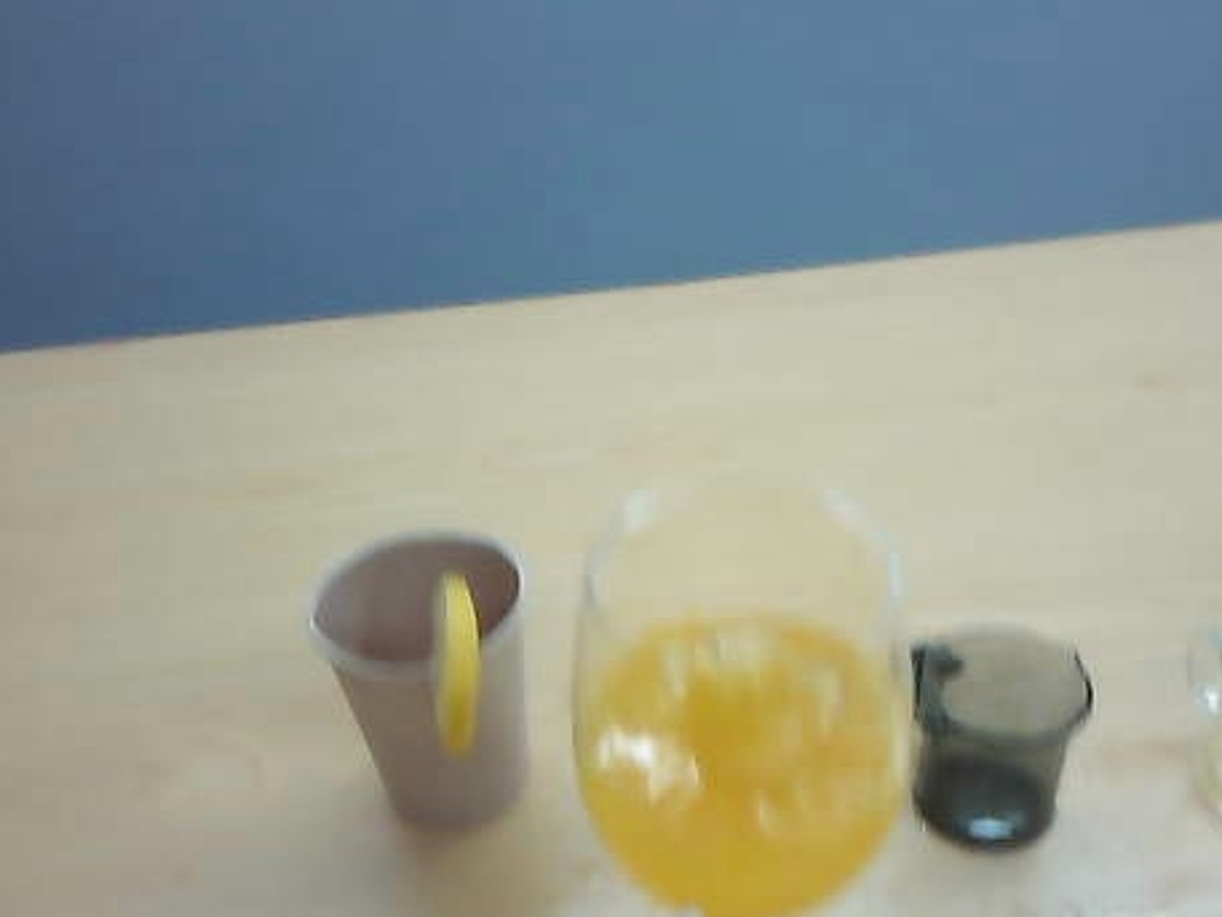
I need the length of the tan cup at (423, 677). Best guess, 10.8 centimeters.
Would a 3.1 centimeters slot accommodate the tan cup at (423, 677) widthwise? No
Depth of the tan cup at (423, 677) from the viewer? I'd say 37.9 centimeters.
